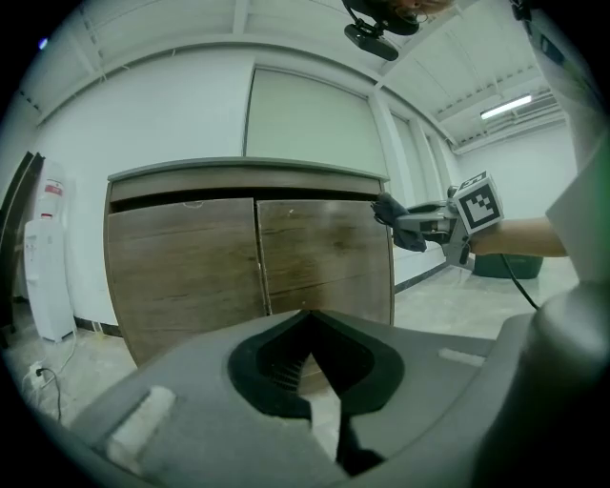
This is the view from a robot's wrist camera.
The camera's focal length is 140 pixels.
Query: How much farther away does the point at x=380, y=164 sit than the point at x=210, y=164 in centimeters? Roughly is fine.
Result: 111cm
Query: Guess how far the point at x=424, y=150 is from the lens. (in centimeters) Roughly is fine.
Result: 157cm
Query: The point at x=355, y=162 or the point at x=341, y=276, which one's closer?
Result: the point at x=341, y=276
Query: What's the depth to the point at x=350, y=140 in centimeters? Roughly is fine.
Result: 123cm
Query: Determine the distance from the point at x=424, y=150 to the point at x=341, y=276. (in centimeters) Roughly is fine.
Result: 257cm
